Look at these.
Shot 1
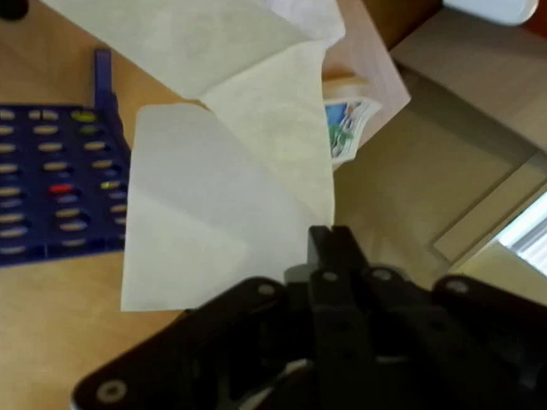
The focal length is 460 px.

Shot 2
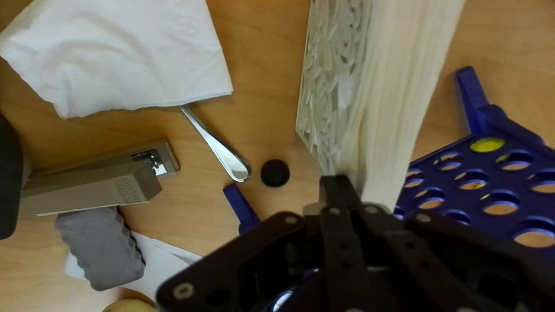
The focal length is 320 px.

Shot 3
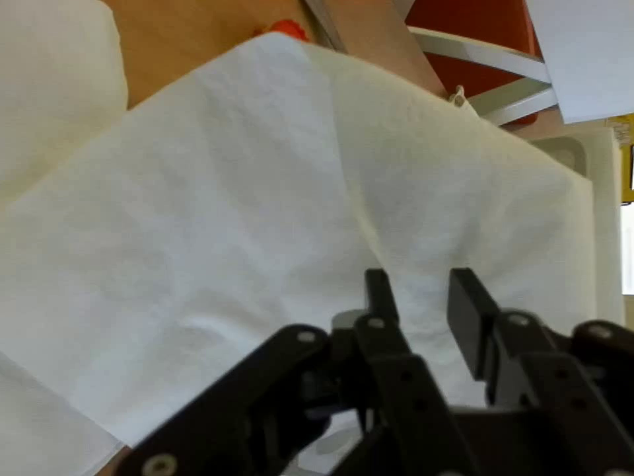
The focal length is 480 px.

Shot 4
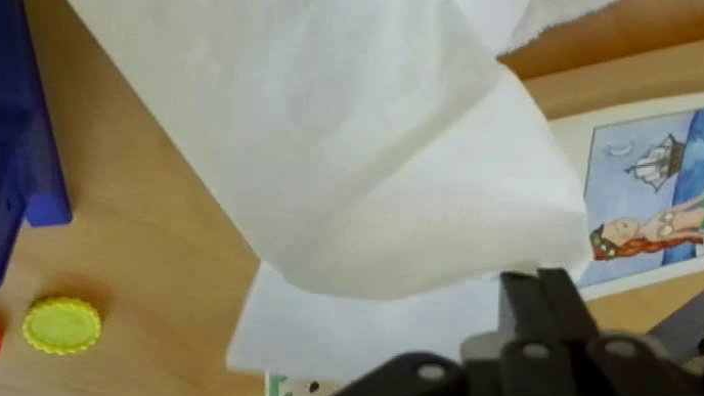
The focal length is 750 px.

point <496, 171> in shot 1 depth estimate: 115 centimetres
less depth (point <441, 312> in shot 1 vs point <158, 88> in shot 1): Point <441, 312> in shot 1
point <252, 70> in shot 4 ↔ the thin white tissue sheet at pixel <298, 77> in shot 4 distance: 1 centimetre
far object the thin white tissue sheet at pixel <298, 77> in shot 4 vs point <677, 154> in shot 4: Point <677, 154> in shot 4
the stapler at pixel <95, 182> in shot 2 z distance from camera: 27 centimetres
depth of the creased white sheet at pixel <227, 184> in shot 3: 17 centimetres
